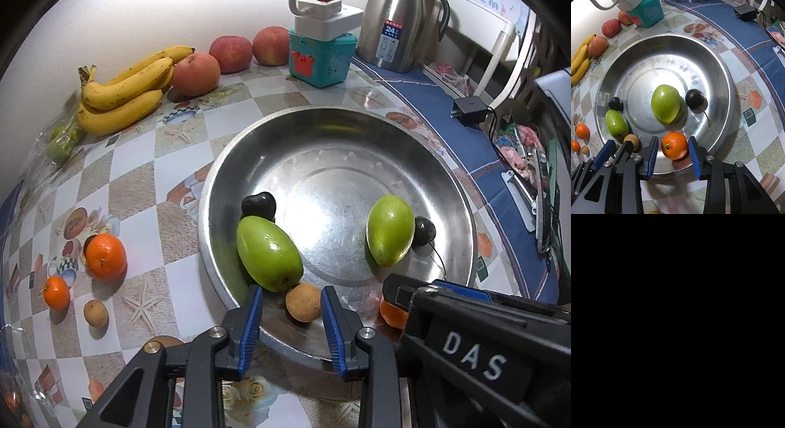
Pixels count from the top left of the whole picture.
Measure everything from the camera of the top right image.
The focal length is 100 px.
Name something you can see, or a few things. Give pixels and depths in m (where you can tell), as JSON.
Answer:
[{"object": "teal box", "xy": [646, 13]}, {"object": "mandarin", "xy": [674, 145], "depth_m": 0.101}]

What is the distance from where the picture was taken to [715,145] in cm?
10.3

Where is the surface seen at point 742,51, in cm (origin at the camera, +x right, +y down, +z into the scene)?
(12.8, -11.2, 14.9)

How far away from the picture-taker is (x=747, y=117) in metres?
0.130

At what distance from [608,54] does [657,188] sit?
0.355m

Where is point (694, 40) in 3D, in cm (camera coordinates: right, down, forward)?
(2.7, -10.7, 13.4)

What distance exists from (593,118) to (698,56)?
0.266 metres

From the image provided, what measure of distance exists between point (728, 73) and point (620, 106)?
0.595 ft

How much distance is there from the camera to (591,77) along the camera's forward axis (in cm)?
21.3

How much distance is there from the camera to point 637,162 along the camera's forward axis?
68 mm

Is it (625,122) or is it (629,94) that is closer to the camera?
(625,122)

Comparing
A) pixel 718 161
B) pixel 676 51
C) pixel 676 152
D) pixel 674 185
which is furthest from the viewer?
pixel 676 51

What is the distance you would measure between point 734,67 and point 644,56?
0.168 metres

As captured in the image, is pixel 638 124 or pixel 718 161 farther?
pixel 638 124

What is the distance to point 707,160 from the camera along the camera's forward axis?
7.2 cm

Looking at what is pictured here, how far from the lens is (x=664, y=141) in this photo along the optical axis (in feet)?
0.350

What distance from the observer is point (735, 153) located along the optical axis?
12.4 cm

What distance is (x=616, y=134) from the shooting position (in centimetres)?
13.3
